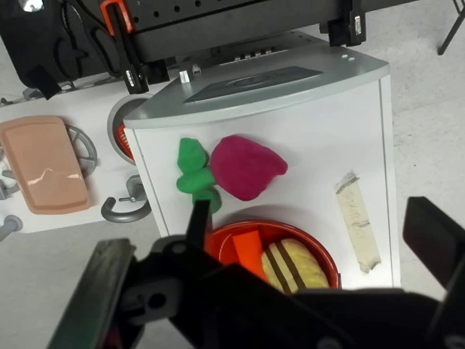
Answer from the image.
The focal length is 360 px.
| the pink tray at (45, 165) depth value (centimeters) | 77 |
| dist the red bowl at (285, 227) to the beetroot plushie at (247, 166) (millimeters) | 76 |
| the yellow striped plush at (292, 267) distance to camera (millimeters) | 349 |
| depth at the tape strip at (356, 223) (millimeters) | 375 |
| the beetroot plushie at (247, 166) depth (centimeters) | 31 |
